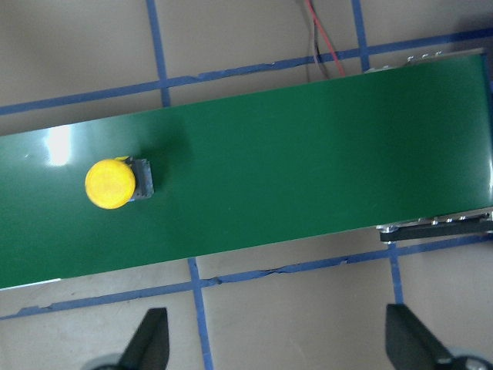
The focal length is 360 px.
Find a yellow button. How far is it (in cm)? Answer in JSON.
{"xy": [110, 179], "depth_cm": 30.5}
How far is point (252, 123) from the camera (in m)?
0.352
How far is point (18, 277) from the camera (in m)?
0.356
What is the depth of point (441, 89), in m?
0.349
